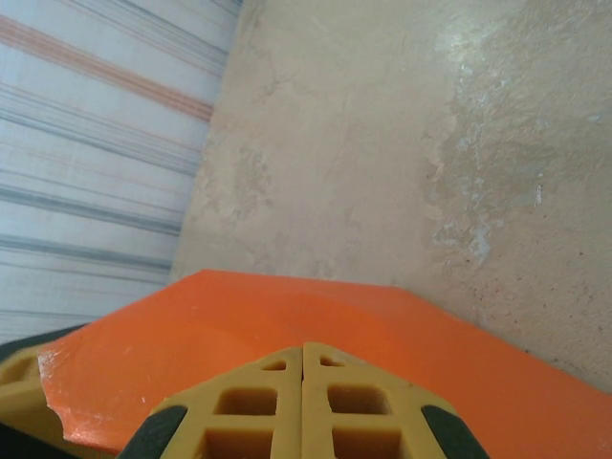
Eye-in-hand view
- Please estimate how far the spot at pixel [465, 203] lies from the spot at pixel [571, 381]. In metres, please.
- 0.115m
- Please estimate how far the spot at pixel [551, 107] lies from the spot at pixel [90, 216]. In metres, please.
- 0.644m
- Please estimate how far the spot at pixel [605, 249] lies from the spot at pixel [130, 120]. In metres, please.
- 0.656m
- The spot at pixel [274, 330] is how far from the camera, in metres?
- 0.131m
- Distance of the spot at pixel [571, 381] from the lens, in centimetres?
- 17.5cm
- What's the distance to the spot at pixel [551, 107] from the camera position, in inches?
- 8.5in
